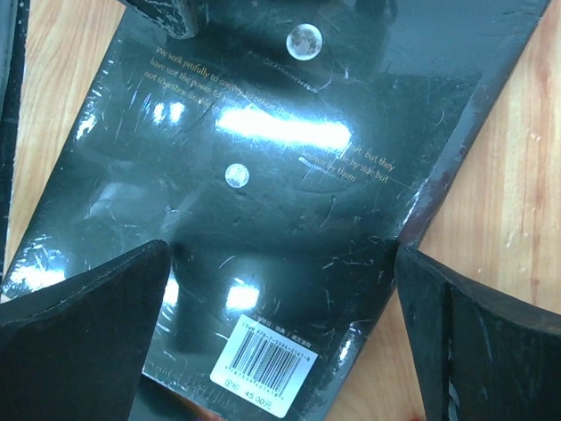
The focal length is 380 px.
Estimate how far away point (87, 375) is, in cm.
9.3
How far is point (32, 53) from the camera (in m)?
0.188
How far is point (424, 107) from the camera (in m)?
0.146
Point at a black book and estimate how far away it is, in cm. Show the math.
Position in the image: (272, 136)
Edges: (106, 57), (426, 226)
Size in pixels = sqrt((426 - 106)^2 + (226 - 57)^2) = 362 px
True size ≈ 14.7 cm
Distance = focal length * true size / size in pixels = 380 * 14.7 / 362 = 15.4 cm
